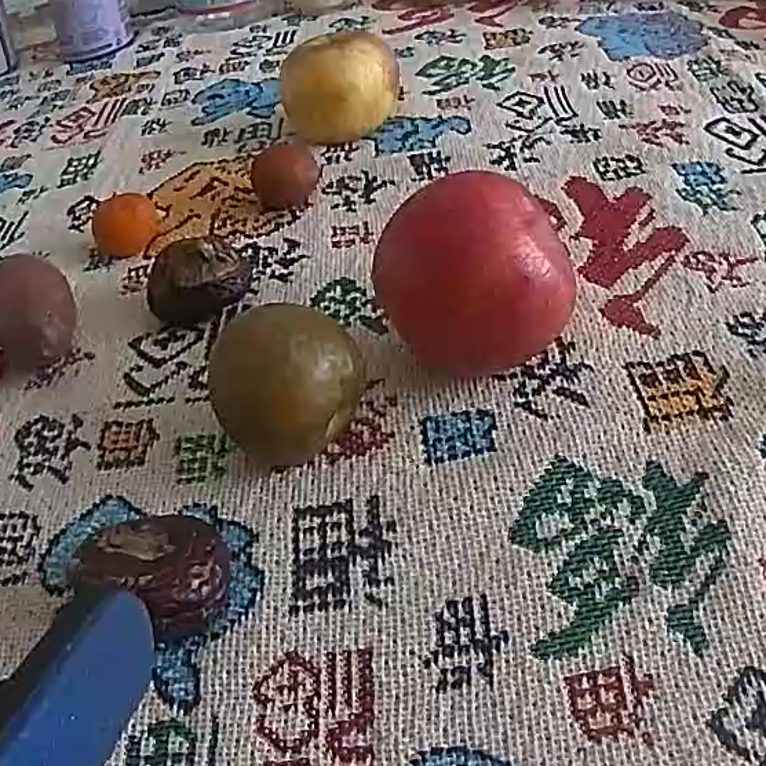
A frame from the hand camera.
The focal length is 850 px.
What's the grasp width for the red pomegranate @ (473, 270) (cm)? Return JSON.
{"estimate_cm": 6.0}

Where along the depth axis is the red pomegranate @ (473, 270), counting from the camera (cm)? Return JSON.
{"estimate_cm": 25.5}

